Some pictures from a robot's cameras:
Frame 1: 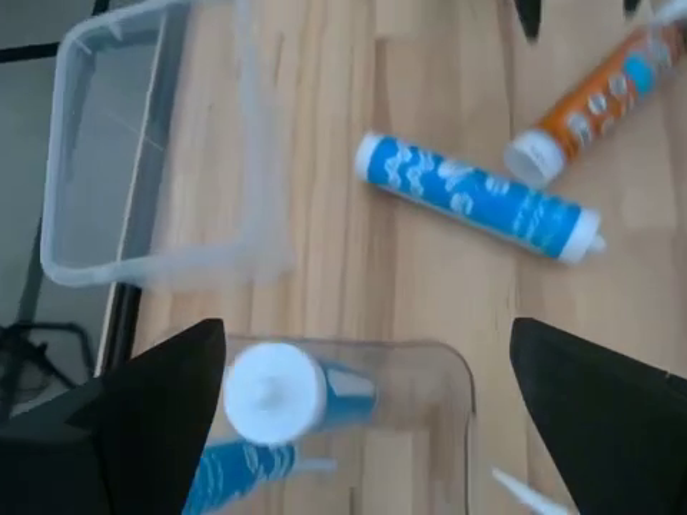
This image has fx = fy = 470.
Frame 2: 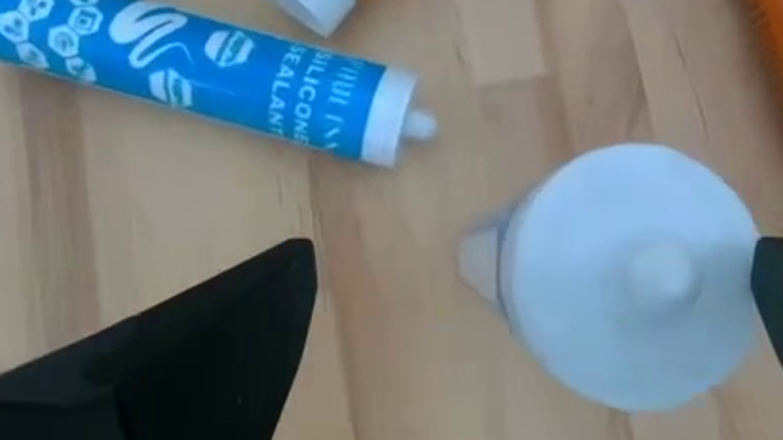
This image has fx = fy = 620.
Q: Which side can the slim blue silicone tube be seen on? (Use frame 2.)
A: left
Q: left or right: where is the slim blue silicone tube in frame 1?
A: right
